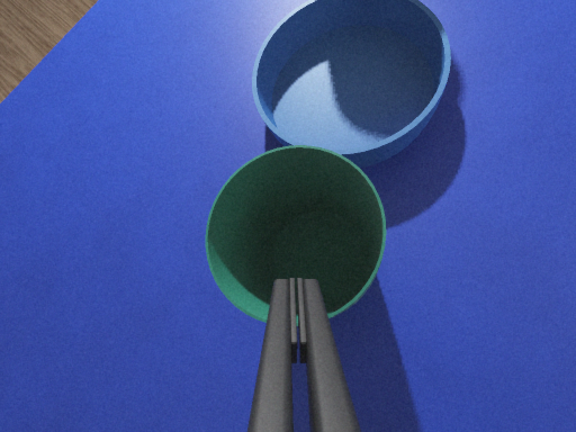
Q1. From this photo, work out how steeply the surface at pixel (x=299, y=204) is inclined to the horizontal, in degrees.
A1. 82 degrees

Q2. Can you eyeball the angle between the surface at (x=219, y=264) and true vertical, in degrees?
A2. 2 degrees

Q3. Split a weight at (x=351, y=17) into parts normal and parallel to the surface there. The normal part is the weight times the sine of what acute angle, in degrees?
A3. 9 degrees

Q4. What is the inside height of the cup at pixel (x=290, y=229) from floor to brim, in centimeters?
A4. 8.6cm

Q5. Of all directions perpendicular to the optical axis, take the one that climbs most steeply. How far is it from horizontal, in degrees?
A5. 21 degrees

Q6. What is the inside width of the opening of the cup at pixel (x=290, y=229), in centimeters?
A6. 8.4cm

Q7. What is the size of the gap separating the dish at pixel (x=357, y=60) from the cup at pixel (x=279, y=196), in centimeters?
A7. 2.7cm

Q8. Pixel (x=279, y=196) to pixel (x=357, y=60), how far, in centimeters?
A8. 14.4cm

